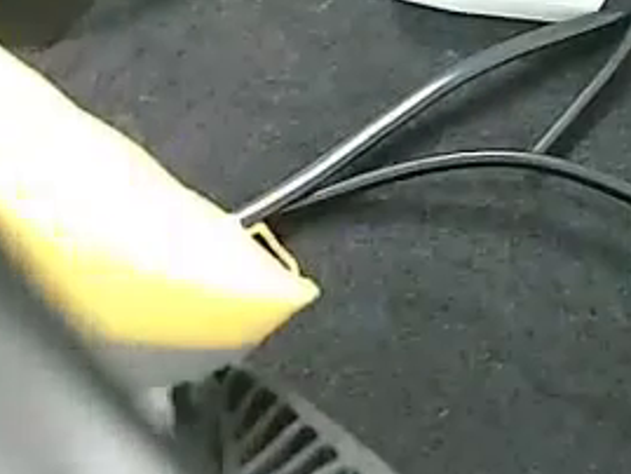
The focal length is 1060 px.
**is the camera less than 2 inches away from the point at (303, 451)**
No

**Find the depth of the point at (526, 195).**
9.1 inches

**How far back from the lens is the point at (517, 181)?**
9.2 inches

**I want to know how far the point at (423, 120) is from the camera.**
9.3 inches

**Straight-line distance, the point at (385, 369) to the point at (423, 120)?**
2.3 inches

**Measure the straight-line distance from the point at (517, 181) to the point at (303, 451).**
5.4 inches

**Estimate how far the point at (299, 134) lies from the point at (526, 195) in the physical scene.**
1.9 inches

